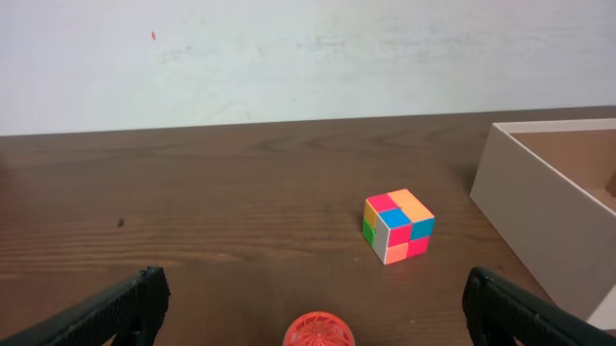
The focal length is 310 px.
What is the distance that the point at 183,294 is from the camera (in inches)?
11.29

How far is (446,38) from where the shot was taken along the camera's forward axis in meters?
0.553

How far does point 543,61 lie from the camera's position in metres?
0.589

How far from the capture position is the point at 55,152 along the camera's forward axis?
53.0cm

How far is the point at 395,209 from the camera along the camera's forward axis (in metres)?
0.307

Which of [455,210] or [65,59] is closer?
[455,210]

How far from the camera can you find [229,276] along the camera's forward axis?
11.96 inches

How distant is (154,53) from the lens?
1.734 ft

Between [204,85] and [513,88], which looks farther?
[513,88]

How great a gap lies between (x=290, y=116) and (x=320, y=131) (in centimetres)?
7.4

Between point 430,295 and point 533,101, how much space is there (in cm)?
55.9

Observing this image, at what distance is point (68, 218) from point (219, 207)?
0.607ft

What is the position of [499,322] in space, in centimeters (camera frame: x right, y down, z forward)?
(4.9, 3.9, 8.0)

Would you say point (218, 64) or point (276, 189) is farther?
point (218, 64)

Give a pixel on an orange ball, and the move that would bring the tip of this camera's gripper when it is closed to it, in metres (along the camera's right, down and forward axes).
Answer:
(319, 330), offset (0.007, 0.082, 0.134)

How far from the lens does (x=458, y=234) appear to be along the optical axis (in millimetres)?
344

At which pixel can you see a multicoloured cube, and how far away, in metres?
(397,226), 0.286 metres

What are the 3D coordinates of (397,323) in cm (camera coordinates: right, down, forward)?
(7.2, 12.5, 25.9)

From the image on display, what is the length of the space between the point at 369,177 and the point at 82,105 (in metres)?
0.531
